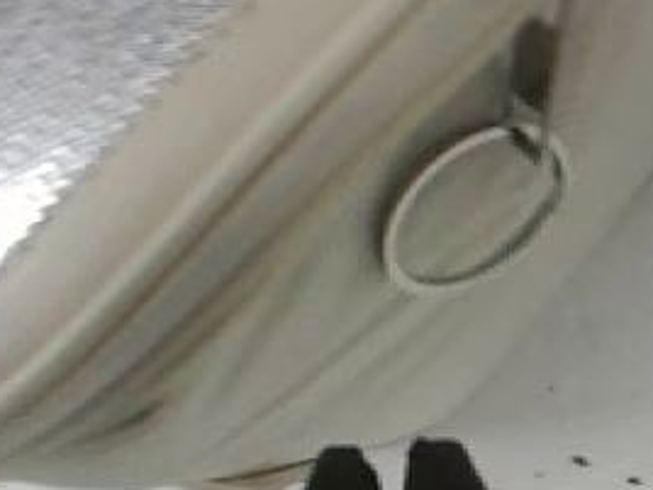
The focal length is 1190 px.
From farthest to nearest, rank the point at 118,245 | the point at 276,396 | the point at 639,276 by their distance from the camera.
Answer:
the point at 639,276, the point at 276,396, the point at 118,245

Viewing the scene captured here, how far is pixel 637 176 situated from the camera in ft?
0.766

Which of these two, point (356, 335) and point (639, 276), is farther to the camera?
point (639, 276)

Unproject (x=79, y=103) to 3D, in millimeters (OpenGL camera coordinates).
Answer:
(-28, 16, -140)

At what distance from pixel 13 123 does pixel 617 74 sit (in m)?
0.094

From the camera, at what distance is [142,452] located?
15.6 cm

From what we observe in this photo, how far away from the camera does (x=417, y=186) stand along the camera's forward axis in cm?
15.9

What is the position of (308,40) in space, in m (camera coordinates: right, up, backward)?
(-0.002, 0.022, -0.130)

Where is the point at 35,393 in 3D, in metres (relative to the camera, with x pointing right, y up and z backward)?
(-0.032, -0.016, -0.134)

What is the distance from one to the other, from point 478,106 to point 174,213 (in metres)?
0.046

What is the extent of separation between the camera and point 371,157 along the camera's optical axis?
14.3 cm

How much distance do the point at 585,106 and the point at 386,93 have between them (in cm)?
6.0

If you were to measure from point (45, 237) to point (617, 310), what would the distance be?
0.139m

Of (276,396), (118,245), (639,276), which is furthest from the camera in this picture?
(639,276)

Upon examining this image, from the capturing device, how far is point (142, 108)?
0.444 feet

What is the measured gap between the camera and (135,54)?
0.138 m

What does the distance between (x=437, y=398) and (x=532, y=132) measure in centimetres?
7.5

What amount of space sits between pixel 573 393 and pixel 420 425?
32mm

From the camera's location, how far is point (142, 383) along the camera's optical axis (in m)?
0.143

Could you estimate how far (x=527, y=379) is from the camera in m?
0.244

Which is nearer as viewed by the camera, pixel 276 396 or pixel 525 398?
pixel 276 396

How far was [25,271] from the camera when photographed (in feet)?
0.443

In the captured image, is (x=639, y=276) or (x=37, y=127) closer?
(x=37, y=127)
